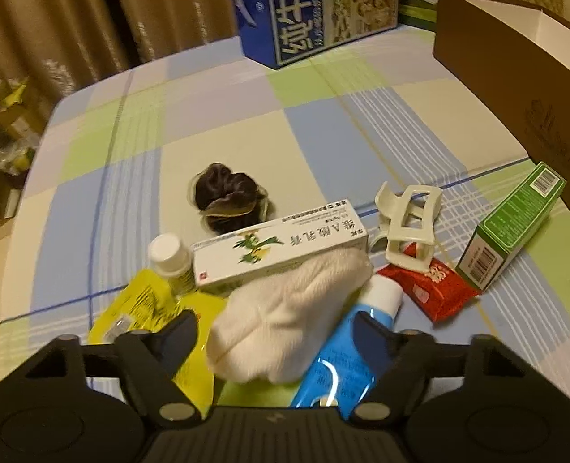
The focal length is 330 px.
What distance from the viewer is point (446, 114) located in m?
0.346

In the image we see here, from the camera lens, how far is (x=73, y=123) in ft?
1.403

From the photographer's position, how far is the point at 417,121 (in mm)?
341

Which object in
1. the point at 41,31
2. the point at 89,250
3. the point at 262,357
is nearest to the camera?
the point at 262,357

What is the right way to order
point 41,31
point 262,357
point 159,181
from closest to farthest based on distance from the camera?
point 262,357, point 159,181, point 41,31

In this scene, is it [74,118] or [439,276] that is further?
[74,118]

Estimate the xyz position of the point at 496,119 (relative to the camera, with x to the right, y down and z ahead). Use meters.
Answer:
(0.263, -0.139, 0.338)

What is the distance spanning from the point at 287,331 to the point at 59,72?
5.378ft

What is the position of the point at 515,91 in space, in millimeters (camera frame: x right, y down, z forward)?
(261, -159, 288)

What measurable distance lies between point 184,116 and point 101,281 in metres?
0.230

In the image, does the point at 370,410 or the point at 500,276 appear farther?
the point at 500,276

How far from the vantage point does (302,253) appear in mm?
231

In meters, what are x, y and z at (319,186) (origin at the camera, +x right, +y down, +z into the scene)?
(0.031, -0.041, 0.296)

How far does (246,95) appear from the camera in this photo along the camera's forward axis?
402 mm

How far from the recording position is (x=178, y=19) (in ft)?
3.807

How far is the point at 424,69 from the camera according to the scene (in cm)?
41.3

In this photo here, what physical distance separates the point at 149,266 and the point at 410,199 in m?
0.216

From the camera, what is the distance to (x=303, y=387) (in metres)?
0.186

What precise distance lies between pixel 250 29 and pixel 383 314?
0.421 m

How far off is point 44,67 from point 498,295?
5.686 ft

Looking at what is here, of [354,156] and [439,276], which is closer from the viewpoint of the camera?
[439,276]

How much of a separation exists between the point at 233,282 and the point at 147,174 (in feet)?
0.579

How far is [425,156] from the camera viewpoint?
1.006 ft
